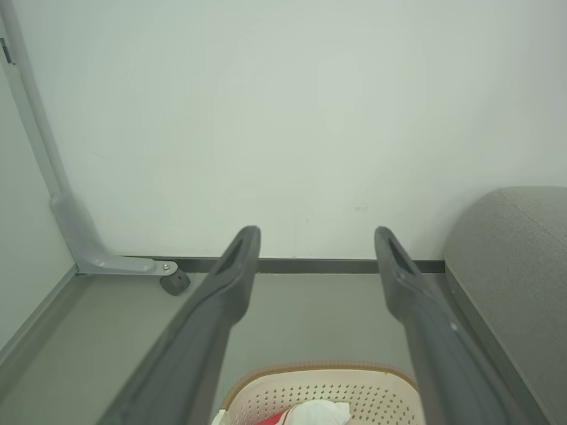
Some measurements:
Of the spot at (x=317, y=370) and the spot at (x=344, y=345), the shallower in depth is the spot at (x=317, y=370).
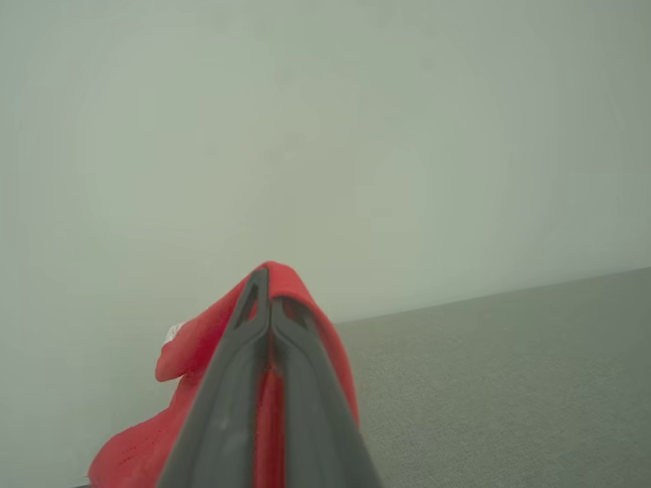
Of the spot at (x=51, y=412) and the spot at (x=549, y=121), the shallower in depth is the spot at (x=51, y=412).
